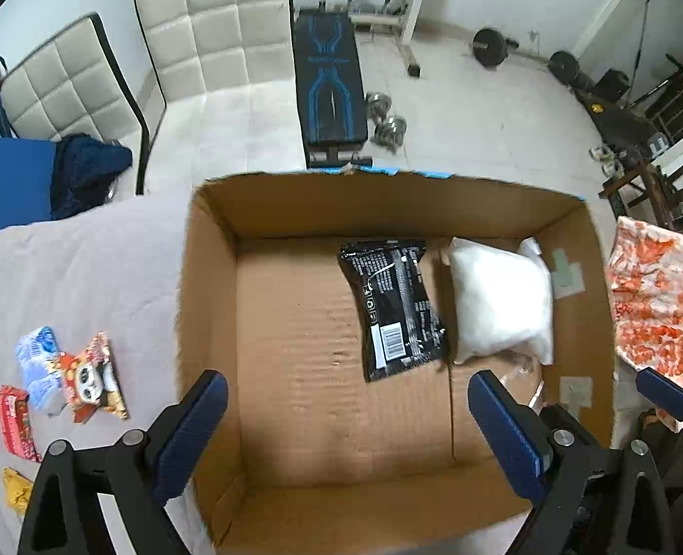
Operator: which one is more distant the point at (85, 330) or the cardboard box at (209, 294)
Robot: point at (85, 330)
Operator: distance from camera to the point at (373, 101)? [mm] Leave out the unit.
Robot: 1168
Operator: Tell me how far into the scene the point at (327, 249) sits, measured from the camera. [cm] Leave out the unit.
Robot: 30.4
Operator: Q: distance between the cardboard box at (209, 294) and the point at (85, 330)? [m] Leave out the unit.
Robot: 0.229
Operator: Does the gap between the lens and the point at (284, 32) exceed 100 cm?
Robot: no
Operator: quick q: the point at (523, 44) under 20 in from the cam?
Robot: no
